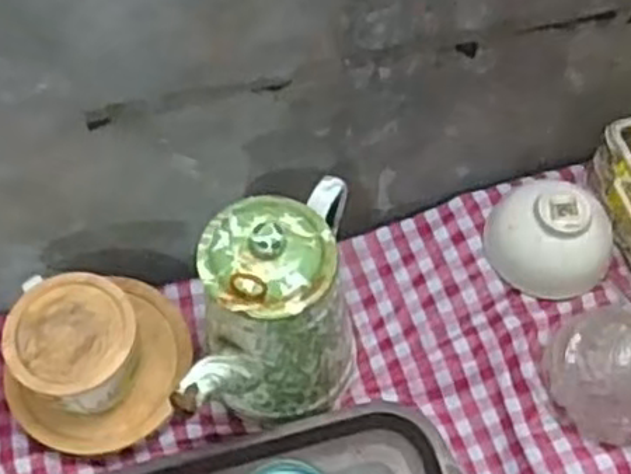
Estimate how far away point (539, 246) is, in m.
0.74
